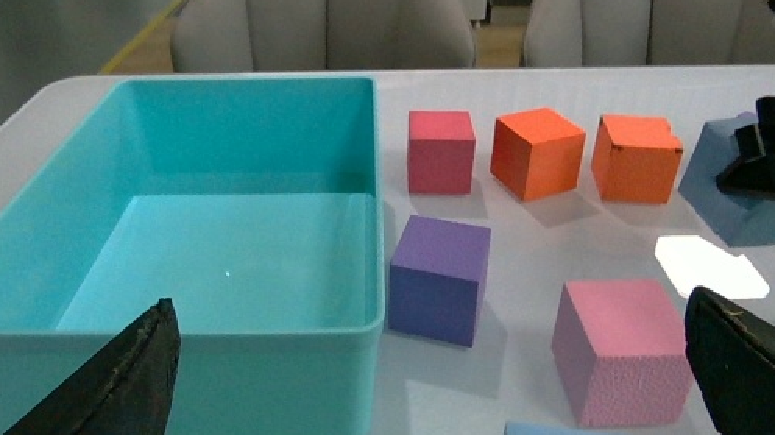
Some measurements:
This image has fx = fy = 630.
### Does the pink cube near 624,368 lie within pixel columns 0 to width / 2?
no

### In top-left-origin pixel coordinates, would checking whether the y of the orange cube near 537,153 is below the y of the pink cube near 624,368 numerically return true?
yes

